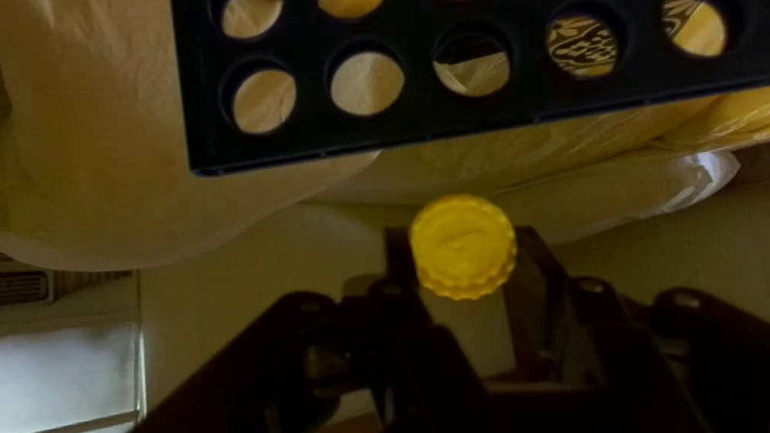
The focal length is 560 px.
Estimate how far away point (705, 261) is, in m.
1.45
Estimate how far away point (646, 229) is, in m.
1.55
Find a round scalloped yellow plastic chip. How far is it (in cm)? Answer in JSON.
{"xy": [462, 231], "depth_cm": 15.8}
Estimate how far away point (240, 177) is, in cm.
53.0
